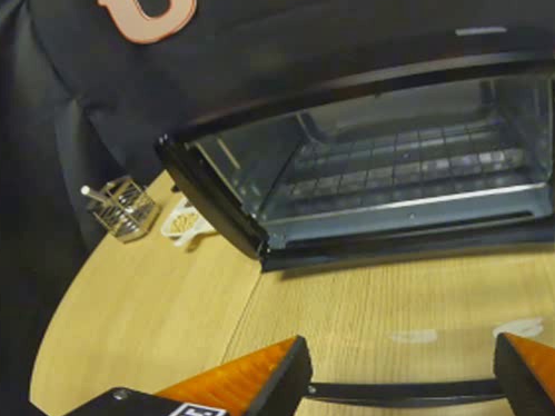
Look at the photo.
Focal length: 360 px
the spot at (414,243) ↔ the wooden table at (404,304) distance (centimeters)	6.5
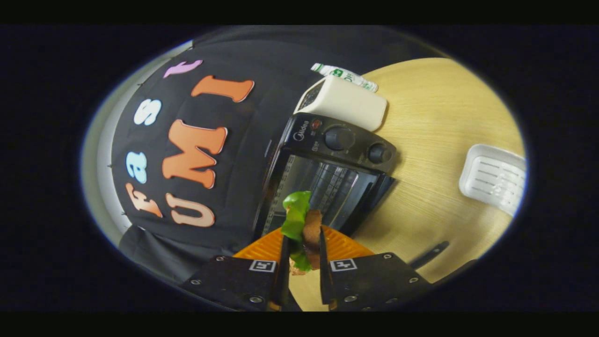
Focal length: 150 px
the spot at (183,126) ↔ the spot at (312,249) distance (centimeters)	71.0
